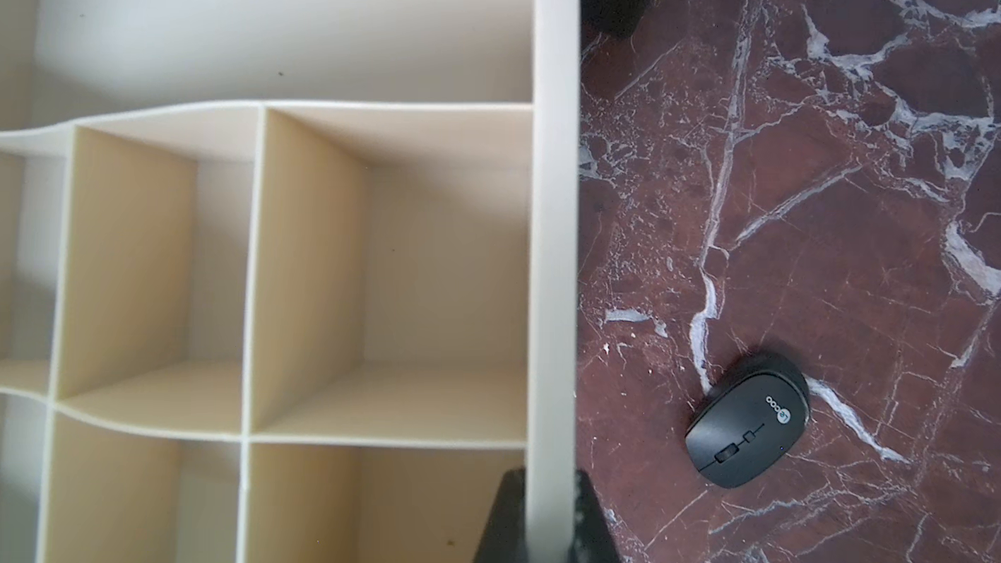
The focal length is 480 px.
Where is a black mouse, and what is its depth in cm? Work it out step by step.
Position in the image: (749, 421)
Edges: (708, 481), (793, 362)
Span in pixels = √((793 − 708)² + (481 − 362)²) = 146 px
Physical span ≈ 10.2 cm
Distance from the camera = focal length × physical span ÷ span in pixels = 480 × 10.2 ÷ 146 = 33.5 cm
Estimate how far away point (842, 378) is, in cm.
36.4
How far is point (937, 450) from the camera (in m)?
0.36
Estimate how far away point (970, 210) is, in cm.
37.3
